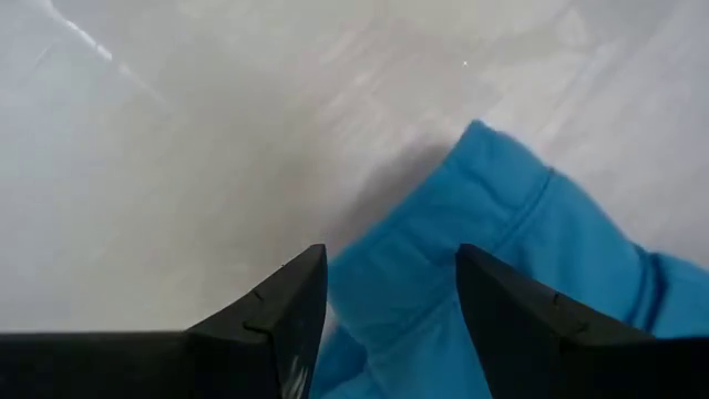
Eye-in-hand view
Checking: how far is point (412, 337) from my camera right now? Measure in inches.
Its depth is about 5.1 inches.
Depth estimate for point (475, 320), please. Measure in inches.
Point (475, 320) sits about 3.5 inches away.
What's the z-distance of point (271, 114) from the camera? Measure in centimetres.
It's 15.0 centimetres away.
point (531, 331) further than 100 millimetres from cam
No
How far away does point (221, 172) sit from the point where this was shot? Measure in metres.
It's about 0.147 metres away.
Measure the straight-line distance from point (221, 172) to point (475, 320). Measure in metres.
0.111 metres or so.
